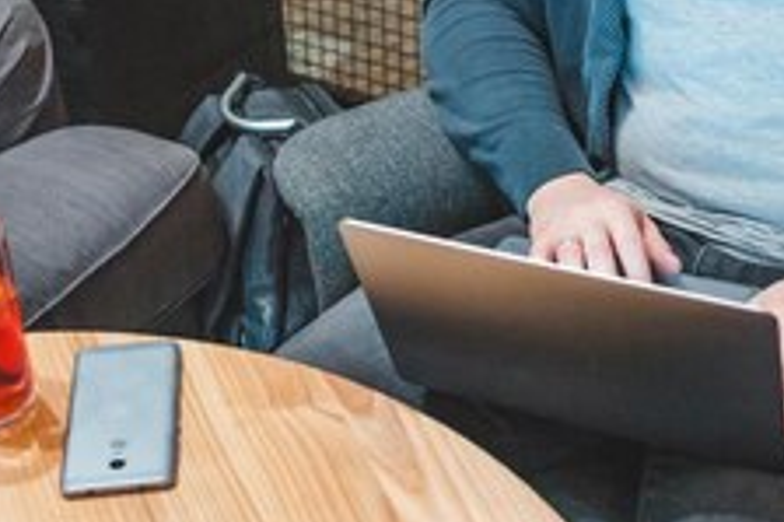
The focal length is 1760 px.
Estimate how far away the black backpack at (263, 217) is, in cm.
199.1
